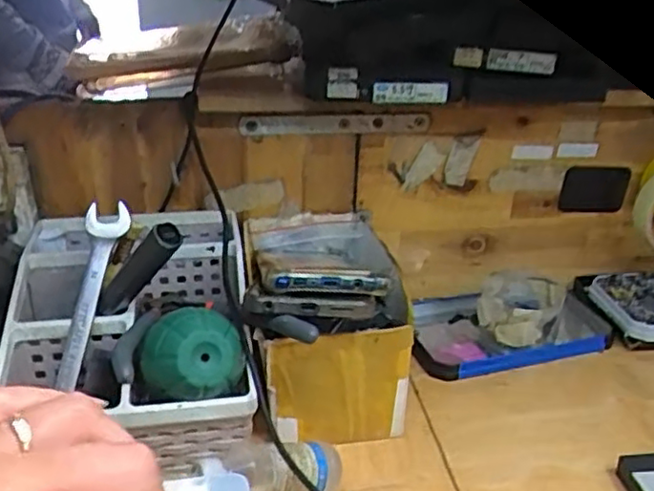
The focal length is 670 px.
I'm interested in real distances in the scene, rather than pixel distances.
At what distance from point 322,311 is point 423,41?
0.180 meters

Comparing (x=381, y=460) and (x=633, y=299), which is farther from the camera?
(x=633, y=299)

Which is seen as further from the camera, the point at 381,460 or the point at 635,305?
the point at 635,305

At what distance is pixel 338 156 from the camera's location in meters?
0.535

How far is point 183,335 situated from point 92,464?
18.0 centimetres

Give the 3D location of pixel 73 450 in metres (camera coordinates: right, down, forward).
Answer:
(-0.075, 0.061, 0.198)

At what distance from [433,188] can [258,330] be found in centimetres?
21.3

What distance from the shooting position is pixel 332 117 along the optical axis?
524 mm

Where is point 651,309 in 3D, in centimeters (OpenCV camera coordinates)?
(26.1, 5.2, 53.8)

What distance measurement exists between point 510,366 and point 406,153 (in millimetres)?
187

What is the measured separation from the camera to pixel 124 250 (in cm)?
46.4

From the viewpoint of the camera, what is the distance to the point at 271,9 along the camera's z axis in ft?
1.767

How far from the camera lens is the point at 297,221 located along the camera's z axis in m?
0.556

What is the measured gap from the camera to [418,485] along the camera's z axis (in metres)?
0.424

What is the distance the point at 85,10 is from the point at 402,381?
159.7 centimetres

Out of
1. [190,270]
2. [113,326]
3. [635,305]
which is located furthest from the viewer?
[635,305]

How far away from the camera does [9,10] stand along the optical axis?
55.76 inches

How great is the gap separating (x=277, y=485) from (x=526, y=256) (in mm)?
318

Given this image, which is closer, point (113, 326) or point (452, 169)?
point (113, 326)

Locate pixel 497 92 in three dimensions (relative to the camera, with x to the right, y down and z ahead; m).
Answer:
(0.111, -0.100, 0.436)

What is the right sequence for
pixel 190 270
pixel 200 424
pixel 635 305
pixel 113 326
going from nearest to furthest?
1. pixel 200 424
2. pixel 113 326
3. pixel 190 270
4. pixel 635 305

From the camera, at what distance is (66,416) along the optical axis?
216 mm

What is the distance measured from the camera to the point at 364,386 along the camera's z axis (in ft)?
1.429
